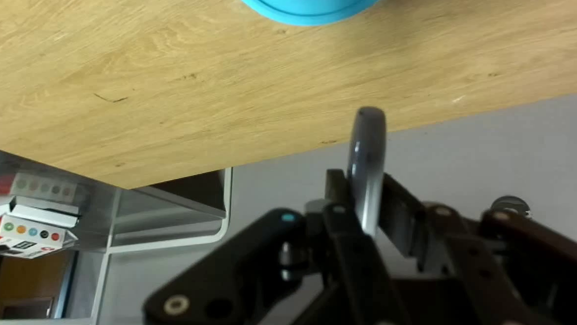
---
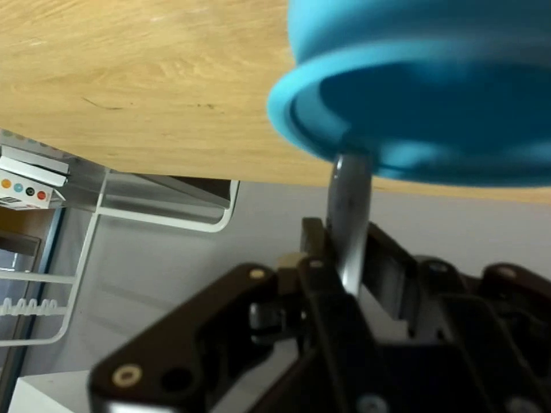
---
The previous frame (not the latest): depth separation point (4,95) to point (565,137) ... 11.2 inches.
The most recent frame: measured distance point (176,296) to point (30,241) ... 30.6 inches.
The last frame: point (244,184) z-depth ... 42.7 inches.
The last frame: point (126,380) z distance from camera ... 3.3 inches.
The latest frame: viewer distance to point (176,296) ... 45.3 inches.
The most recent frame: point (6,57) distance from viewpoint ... 11.9 inches.
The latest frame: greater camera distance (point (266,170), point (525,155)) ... Point (266,170).
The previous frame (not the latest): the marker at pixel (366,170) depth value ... 5.6 inches.
